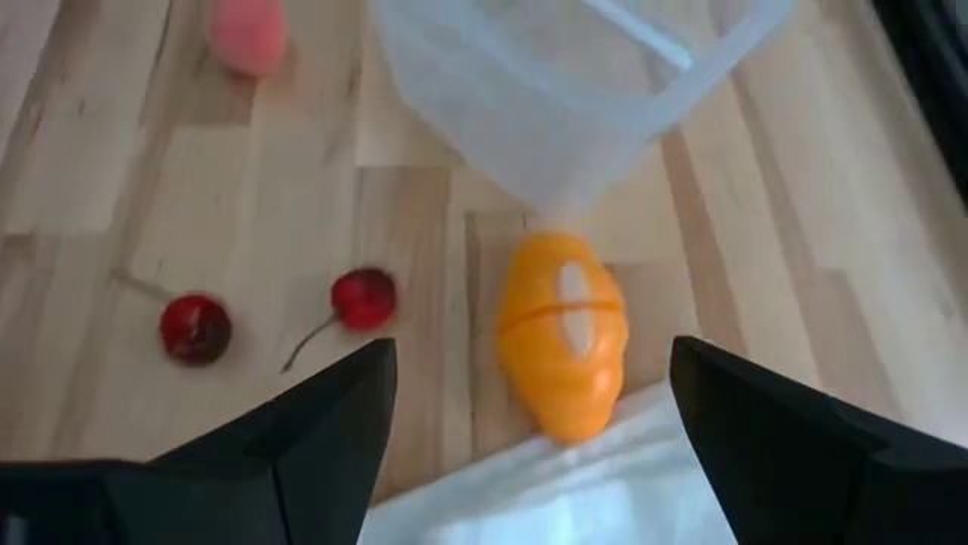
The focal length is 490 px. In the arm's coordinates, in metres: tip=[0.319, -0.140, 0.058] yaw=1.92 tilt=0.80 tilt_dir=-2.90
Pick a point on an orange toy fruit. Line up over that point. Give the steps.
Orange toy fruit: at (563, 326)
Where the gripper would land: (502, 409)
Offset right in the picture ~ 0.015 m
Offset up in the picture ~ 0.020 m
Picture right, in the arm's axes = (cos(yaw), sin(yaw)) = (cos(1.92), sin(1.92)) = (-0.342, 0.940)
Picture up, in the arm's axes = (-sin(yaw), cos(yaw)) = (-0.940, -0.342)
Move = offset right * picture right + offset up * picture up = 0.015 * (-0.342, 0.940) + 0.020 * (-0.940, -0.342) = (-0.024, 0.007) m
New position = tip + move = (0.319, -0.140) + (-0.024, 0.007) = (0.295, -0.133) m
Distance to move = sqrt((-0.024)**2 + 0.007**2) = 0.025 m
Lined up to begin with (within 0.02 m)? 0.025 >= 0.02, so no
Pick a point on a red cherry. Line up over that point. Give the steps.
Red cherry: at (197, 324)
Where the gripper would land: (502, 409)
Offset right in the picture ~ -0.099 m
Offset up in the picture ~ 0.021 m
Picture right, in the arm's axes = (cos(yaw), sin(yaw)) = (cos(1.92), sin(1.92)) = (-0.342, 0.940)
Picture up, in the arm's axes = (-sin(yaw), cos(yaw)) = (-0.940, -0.342)
Move = offset right * picture right + offset up * picture up = -0.099 * (-0.342, 0.940) + 0.021 * (-0.940, -0.342) = (0.014, -0.100) m
New position = tip + move = (0.319, -0.140) + (0.014, -0.100) = (0.333, -0.240) m
Distance to move = sqrt(0.014**2 + (-0.100)**2) = 0.101 m
Lined up to begin with (within 0.02 m)? 0.101 >= 0.02, so no
